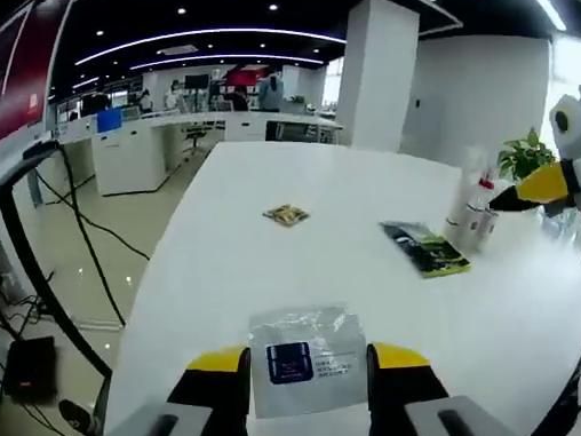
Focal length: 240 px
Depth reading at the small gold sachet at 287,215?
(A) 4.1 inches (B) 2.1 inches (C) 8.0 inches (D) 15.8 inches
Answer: (D) 15.8 inches
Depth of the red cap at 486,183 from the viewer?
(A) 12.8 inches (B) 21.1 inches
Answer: (A) 12.8 inches
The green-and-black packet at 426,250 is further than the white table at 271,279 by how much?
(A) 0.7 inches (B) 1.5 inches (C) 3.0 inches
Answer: (C) 3.0 inches
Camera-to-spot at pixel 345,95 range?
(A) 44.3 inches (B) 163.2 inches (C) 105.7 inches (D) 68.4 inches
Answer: (C) 105.7 inches
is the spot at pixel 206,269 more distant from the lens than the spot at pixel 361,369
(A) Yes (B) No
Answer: (A) Yes
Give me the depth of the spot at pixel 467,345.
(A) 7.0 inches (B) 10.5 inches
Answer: (A) 7.0 inches
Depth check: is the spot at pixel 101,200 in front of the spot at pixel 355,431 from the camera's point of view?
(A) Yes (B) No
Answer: (B) No
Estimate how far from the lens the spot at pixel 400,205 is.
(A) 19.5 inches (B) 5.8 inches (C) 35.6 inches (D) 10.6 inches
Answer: (A) 19.5 inches
